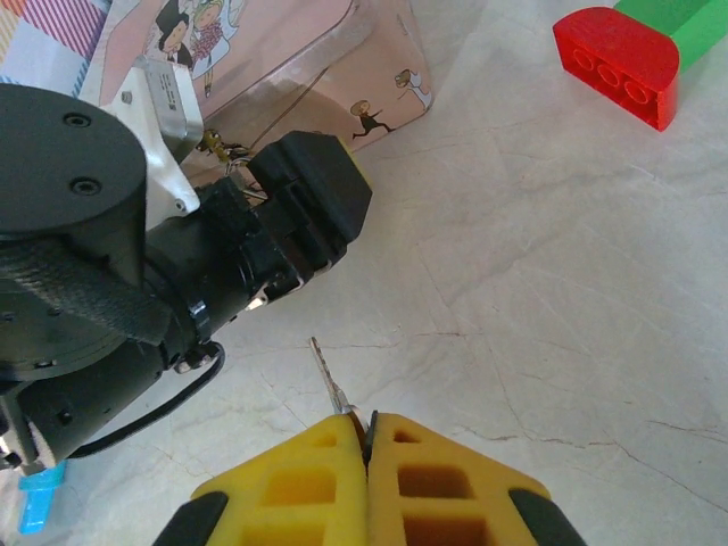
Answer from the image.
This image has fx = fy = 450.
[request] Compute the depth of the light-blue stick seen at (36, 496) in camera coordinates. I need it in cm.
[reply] 37.6 centimetres.
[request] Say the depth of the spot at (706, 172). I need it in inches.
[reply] 7.4 inches.
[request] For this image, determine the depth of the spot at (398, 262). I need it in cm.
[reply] 26.3 centimetres.
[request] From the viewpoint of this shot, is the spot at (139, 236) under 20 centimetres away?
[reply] Yes.
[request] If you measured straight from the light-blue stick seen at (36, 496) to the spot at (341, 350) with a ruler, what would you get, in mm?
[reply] 318 millimetres.
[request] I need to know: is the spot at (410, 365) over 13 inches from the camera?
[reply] No.
